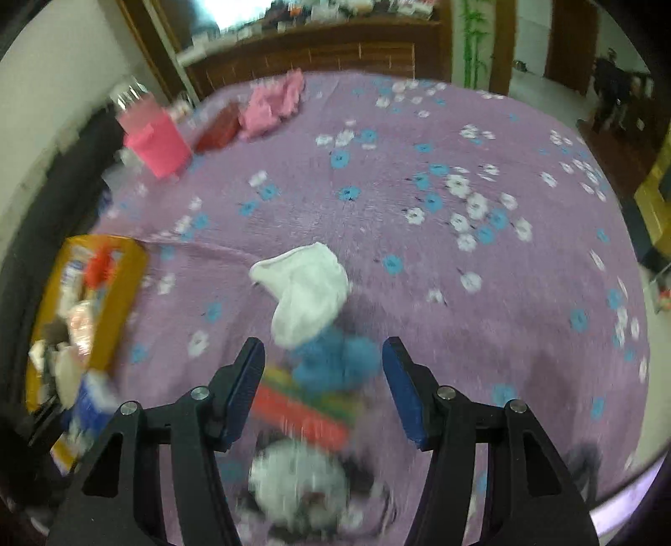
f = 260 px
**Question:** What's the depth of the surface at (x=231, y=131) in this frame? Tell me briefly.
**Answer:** 14.3 in from the camera.

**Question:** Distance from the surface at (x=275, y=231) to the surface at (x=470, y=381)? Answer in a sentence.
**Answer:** That's roughly 8.7 in.

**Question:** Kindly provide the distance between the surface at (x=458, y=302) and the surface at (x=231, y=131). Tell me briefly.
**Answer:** 16.0 in

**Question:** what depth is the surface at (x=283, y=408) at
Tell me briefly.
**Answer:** Looks like 5.5 in.

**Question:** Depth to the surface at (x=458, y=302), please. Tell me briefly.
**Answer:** Estimated at 7.5 in.

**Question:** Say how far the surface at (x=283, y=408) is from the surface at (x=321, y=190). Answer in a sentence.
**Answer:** They're about 8.6 in apart.

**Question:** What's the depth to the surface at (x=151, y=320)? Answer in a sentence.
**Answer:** The surface at (x=151, y=320) sits about 9.3 in away.

